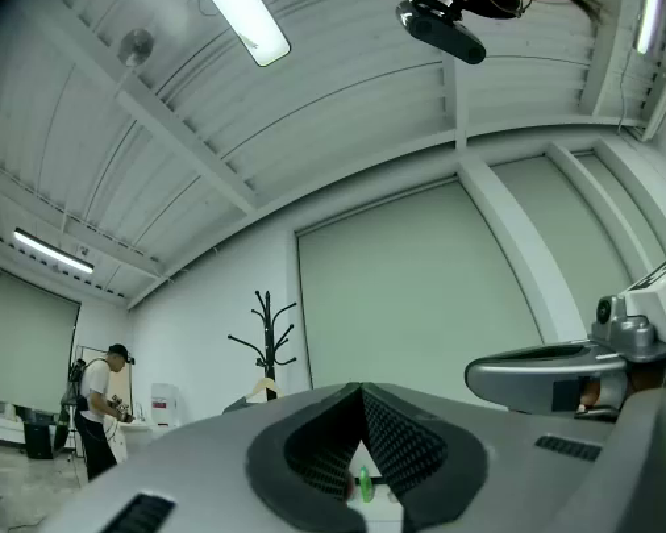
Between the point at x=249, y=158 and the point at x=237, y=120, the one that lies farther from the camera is the point at x=249, y=158.
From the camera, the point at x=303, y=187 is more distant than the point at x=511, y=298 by 0.71m.
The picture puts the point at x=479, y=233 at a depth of 1.23m.
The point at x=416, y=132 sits 1.39m from the camera.
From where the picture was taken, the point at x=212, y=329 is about 1.78m away.
